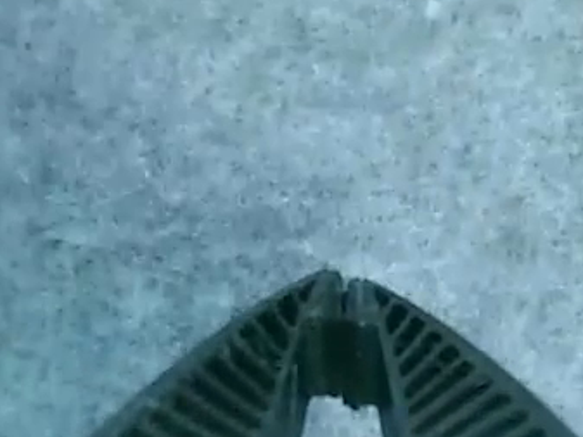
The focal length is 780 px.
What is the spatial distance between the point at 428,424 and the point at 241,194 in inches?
2.46

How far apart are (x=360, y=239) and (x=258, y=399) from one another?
47 mm

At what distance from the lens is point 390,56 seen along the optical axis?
145 mm

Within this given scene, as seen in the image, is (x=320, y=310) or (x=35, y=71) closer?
(x=320, y=310)

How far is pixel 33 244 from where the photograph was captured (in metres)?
0.148

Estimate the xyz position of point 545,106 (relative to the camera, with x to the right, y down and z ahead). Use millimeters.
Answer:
(48, -21, 142)

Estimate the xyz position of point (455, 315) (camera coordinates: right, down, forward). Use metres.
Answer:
(0.030, 0.018, 0.142)

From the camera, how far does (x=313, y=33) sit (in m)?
0.146

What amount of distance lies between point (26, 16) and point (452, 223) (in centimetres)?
8.7

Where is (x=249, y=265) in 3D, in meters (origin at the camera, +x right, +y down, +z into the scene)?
(-0.007, 0.008, 0.144)

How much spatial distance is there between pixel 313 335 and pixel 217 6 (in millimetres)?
67

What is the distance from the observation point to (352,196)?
0.144 m

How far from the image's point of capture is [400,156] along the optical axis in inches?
5.66

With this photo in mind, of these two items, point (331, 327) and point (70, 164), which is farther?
point (70, 164)

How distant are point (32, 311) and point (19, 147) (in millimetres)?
29

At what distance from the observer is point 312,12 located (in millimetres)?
146

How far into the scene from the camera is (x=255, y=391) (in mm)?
104

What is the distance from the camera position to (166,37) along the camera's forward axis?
14.7 centimetres

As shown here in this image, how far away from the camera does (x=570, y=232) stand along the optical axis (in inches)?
5.55

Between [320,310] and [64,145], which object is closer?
[320,310]

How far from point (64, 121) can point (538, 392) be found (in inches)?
3.91
